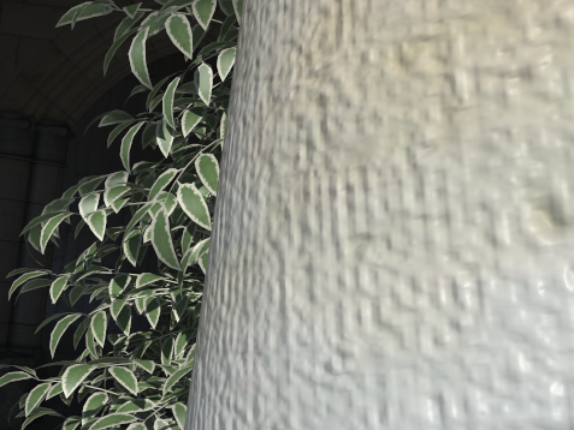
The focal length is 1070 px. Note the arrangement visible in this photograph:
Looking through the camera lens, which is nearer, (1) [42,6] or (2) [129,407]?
(2) [129,407]

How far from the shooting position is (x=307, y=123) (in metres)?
0.22

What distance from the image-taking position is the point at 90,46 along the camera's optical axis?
5904mm

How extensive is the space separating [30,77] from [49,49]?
19cm

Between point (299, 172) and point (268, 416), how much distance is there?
51mm

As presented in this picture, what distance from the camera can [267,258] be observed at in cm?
23

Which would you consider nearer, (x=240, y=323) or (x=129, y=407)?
(x=240, y=323)

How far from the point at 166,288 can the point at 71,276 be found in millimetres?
180

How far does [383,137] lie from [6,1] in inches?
238

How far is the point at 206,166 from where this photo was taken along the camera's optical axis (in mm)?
1198

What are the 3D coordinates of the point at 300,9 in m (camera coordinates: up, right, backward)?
(0.04, 0.00, -0.23)

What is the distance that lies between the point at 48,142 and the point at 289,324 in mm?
5948

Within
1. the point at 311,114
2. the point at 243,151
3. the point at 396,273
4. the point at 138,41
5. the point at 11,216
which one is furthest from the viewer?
the point at 11,216

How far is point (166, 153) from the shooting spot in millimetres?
1309

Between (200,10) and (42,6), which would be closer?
(200,10)

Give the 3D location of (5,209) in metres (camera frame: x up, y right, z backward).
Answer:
(0.03, -1.57, -5.83)

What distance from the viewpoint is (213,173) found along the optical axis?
3.92 ft

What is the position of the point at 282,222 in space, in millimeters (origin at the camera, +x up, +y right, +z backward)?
(-2, -1, -227)

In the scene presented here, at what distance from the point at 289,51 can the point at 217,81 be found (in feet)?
35.1

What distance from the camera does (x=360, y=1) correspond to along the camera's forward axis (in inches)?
8.5

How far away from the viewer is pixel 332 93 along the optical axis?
0.22 meters

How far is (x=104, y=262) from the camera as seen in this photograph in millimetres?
11981

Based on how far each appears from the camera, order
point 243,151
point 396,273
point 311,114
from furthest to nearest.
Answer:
point 243,151 > point 311,114 > point 396,273
